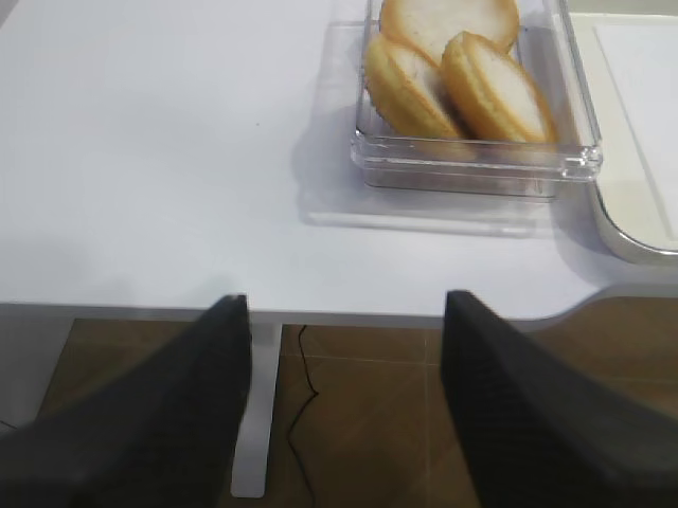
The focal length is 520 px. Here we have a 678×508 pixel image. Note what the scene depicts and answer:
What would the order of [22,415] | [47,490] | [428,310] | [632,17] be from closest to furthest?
[47,490], [428,310], [632,17], [22,415]

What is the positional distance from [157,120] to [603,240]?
310mm

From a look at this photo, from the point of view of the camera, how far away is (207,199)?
0.34 m

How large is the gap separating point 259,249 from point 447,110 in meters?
0.14

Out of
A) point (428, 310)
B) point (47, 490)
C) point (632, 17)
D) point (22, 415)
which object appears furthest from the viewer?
point (22, 415)

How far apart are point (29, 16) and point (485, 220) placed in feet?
1.40

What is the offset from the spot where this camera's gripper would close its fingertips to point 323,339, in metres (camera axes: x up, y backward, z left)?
(-0.209, -1.006, 0.037)

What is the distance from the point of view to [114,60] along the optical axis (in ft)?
1.39

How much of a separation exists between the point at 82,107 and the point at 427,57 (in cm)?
25.6

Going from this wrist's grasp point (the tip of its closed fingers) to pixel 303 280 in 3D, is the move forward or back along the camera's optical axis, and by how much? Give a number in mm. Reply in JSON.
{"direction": "forward", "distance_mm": 180}

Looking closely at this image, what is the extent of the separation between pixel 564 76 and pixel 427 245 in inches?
5.79

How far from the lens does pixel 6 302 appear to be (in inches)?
11.74

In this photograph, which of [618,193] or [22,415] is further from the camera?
[22,415]

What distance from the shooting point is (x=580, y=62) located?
0.34m

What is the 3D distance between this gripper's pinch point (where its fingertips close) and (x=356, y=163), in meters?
0.19

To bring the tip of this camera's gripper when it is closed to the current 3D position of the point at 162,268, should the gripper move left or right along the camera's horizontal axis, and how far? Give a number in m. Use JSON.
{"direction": "left", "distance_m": 0.107}

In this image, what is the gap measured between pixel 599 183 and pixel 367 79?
0.512ft

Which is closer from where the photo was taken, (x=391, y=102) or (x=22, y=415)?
(x=391, y=102)

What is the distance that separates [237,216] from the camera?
1.081ft

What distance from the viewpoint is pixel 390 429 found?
3.314 ft

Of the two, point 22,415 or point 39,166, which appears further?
point 22,415

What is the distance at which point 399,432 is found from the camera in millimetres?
1005

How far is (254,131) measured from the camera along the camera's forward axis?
0.37 m

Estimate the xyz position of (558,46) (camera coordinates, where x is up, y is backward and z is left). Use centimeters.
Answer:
(12.8, -36.3, -15.2)

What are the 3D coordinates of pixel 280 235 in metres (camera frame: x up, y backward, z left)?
(-0.003, -0.320, 0.037)

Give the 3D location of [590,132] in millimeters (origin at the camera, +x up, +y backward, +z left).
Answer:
(56, -302, -144)

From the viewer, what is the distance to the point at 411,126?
307mm
